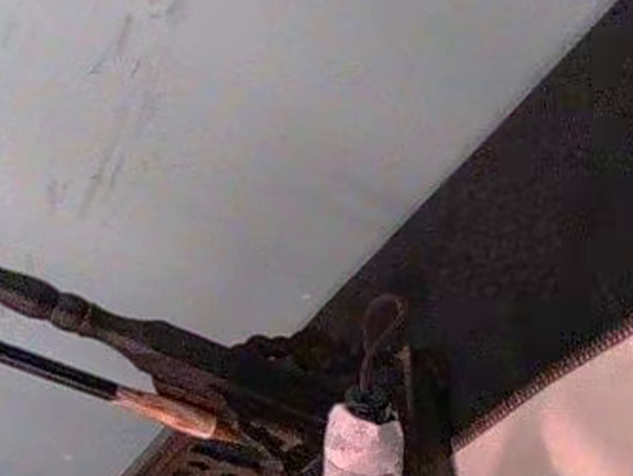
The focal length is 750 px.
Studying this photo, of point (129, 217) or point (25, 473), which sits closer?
point (129, 217)

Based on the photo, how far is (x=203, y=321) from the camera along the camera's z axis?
503 millimetres

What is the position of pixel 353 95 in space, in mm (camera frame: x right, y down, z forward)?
(19, -71, 377)

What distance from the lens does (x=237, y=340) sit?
516 millimetres

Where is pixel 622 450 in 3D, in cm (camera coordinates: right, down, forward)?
(9.6, 6.6, 23.0)

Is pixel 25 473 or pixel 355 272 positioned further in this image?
pixel 25 473

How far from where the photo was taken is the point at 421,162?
0.406 meters

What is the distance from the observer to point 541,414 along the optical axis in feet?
0.878

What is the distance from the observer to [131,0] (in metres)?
0.344

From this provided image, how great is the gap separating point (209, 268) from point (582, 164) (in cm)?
24.2

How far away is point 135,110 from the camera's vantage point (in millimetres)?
385

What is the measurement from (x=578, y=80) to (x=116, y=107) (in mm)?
224

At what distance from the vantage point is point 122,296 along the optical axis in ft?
1.595

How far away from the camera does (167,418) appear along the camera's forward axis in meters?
0.260

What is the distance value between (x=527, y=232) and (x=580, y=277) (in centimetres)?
4.5

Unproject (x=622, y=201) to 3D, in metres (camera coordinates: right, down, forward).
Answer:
(0.114, -0.013, 0.279)

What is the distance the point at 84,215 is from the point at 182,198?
61mm

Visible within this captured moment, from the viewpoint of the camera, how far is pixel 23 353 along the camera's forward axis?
0.806ft

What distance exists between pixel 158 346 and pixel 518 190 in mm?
181

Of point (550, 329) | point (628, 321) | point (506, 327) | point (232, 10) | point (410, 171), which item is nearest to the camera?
point (628, 321)

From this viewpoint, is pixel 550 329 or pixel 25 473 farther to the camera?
pixel 25 473

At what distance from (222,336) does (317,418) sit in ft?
0.827

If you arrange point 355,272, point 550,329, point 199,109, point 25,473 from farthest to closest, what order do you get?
point 25,473 → point 355,272 → point 199,109 → point 550,329
